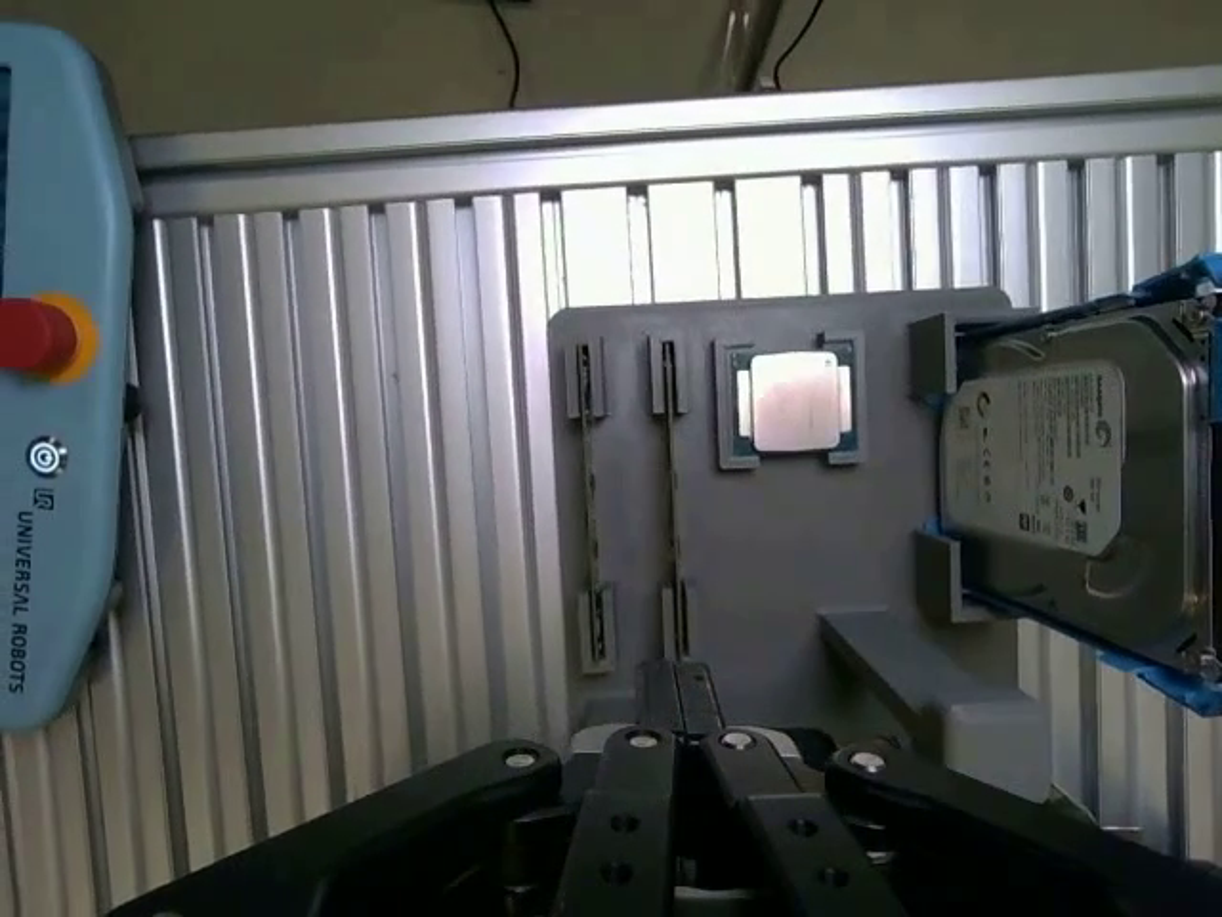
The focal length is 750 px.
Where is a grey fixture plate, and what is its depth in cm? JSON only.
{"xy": [762, 575], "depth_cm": 34.1}
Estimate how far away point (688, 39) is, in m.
1.132
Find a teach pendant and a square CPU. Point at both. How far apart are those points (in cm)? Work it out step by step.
Teach pendant: at (48, 384), depth ≈ 30.5 cm
Square CPU: at (795, 407), depth ≈ 32.4 cm
Gap in the image plane ≈ 31.0 cm
Depth gap = 32.4 − 30.5 = 1.9 cm
Total distance = √(gap in the image plane² + depth gap²) = √(31.0² + 1.9²) = 31.1 cm
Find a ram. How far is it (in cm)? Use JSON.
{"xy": [669, 478], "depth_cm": 34.0}
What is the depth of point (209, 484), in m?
0.351
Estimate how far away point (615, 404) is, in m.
0.340
